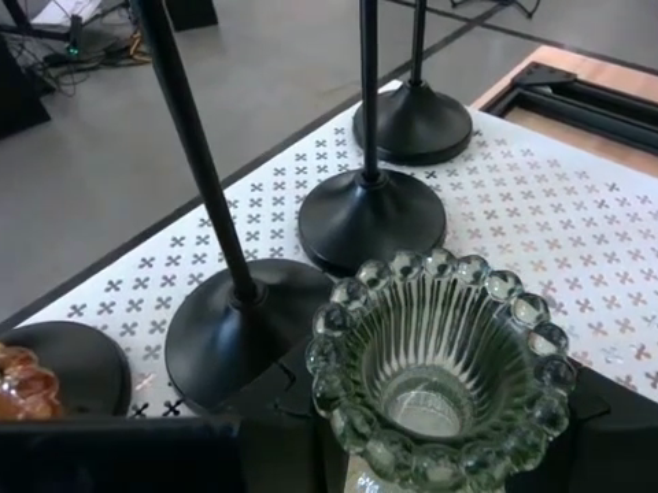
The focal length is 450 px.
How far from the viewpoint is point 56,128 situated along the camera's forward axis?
2.175 meters

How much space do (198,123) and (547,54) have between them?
0.650 m

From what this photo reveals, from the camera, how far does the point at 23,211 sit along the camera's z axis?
1.788 metres

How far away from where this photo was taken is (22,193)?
1860 mm

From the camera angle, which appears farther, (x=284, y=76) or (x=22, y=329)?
(x=284, y=76)

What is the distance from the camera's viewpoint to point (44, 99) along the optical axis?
2368 millimetres

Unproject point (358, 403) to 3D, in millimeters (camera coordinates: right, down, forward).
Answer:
(4, 23, 65)

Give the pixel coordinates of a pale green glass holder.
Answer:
(433,363)

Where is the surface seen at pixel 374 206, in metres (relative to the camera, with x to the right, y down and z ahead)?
(0.020, -0.017, 0.189)

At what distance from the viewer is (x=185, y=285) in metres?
0.195

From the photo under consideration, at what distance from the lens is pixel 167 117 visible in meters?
2.175

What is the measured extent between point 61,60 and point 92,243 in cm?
144.0

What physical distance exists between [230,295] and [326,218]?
0.196 feet

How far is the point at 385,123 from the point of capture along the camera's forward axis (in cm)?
24.4

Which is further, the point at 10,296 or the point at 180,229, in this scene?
the point at 10,296

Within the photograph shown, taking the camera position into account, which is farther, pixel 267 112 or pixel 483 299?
pixel 267 112

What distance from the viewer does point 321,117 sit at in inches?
82.55

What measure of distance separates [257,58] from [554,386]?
274.0cm
